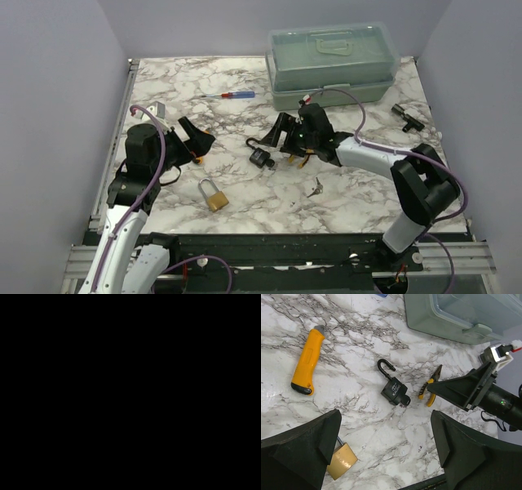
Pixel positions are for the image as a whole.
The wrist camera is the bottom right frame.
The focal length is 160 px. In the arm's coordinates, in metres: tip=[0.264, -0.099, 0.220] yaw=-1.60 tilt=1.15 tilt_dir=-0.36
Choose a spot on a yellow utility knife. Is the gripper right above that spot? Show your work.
Yellow utility knife: pixel (307, 363)
Going straight down, the gripper lands at: (327, 418)
Offset right in the image: about -0.048 m
Offset up in the image: about 0.096 m
Image right, in the arm's axes = (cos(yaw), sin(yaw)) = (cos(-1.60), sin(-1.60)) = (-0.029, -1.000)
Image up, in the arm's axes = (-sin(yaw), cos(yaw)) = (1.000, -0.029)
Move = offset right * image right + offset up * image up = -0.048 * (-0.029, -1.000) + 0.096 * (1.000, -0.029) = (0.097, 0.045) m
Target = tip + move = (0.264, -0.099) + (0.097, 0.045) = (0.361, -0.054) m
Length of the move = sqrt(0.097^2 + 0.045^2) = 0.107 m
Lined up (within 0.02 m)? 0.107 >= 0.02, so no
